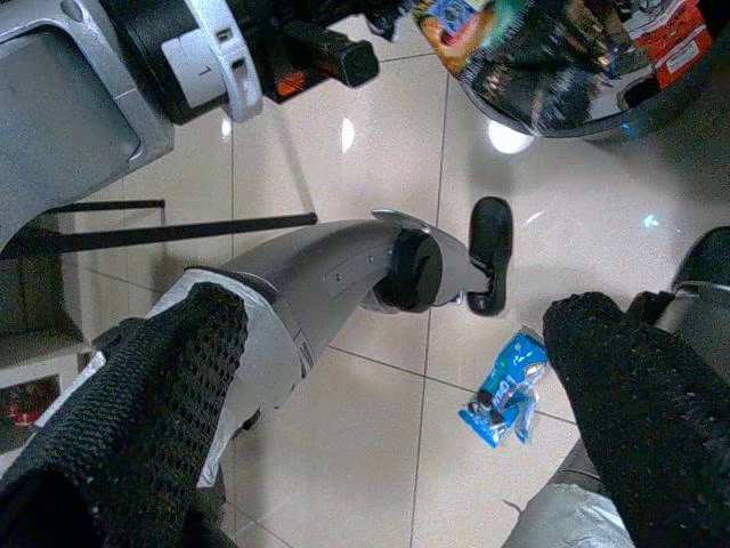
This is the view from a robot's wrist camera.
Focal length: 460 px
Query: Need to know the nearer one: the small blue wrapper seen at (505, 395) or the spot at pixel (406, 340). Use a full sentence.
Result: Of the small blue wrapper seen at (505, 395) and the spot at pixel (406, 340), the lower depth value goes to the small blue wrapper seen at (505, 395).
